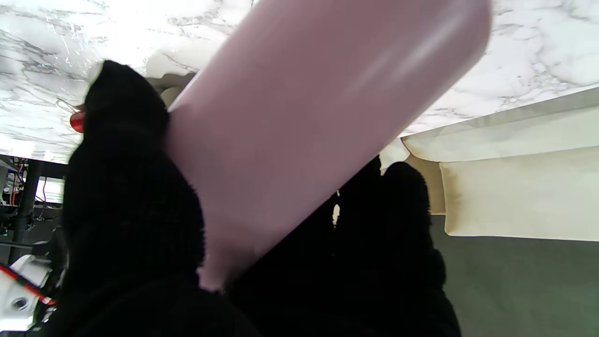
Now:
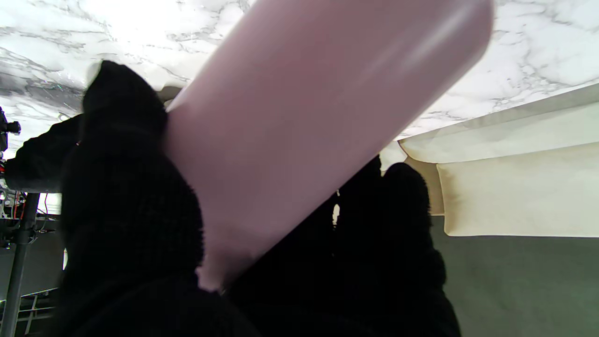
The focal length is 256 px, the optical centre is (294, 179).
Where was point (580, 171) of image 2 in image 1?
[585, 173]
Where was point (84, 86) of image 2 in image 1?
[82, 71]
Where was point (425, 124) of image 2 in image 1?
[430, 121]
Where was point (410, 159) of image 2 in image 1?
[412, 157]
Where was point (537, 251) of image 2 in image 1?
[538, 254]
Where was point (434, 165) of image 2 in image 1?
[437, 164]
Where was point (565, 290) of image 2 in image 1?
[565, 294]
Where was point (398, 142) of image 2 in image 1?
[401, 139]
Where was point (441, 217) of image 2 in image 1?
[442, 216]
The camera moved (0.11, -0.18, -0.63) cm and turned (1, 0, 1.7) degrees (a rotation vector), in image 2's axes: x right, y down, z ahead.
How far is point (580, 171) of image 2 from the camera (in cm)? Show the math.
Match in image 1: (585, 173)
Lens distortion: too large to triangulate
Depth ≈ 38.4 cm
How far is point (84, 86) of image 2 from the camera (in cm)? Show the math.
Match in image 1: (82, 71)
Lens distortion: small
With the camera's turn undone = (82, 71) rotated by (-1, 0, -1.7) degrees = (80, 82)
Shift in x = 80 − 84 = -4 px, too small to triangulate
Depth ≈ 29.7 cm
